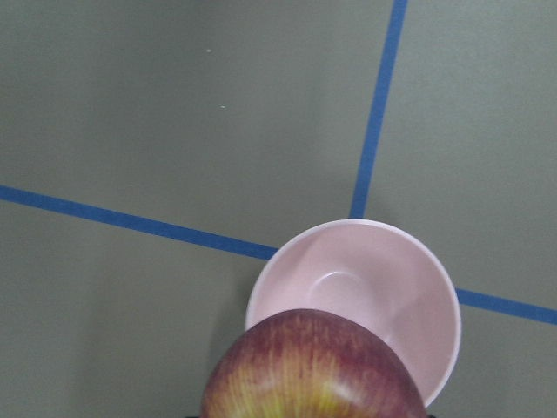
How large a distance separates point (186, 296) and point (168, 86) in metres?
0.154

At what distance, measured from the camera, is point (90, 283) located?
290 mm

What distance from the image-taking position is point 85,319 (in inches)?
11.38

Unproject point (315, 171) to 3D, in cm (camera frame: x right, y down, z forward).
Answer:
(2.7, -2.8, 29.2)

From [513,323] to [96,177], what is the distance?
31.6cm

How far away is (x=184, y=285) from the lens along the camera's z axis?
0.288 meters

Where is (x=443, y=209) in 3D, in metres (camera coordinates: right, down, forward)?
(0.118, -0.001, 0.288)

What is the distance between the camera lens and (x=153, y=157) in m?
0.295

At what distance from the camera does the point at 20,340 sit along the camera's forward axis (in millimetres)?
290

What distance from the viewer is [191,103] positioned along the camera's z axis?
0.297 metres

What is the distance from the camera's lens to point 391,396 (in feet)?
0.453

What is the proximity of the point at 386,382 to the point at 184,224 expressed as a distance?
19.1 cm

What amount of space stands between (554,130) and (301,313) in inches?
9.89

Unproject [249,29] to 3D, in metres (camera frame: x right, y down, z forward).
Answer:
(-0.022, -0.134, 0.299)

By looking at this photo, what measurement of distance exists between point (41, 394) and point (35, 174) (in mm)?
159

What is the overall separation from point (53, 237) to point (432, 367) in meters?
0.270

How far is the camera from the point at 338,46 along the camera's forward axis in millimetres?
297

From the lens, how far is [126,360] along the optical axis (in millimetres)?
286
